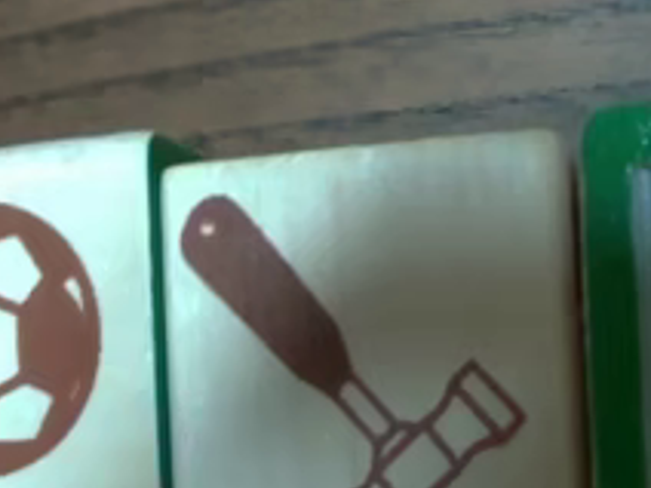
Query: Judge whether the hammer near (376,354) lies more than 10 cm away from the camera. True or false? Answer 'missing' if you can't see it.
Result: False.
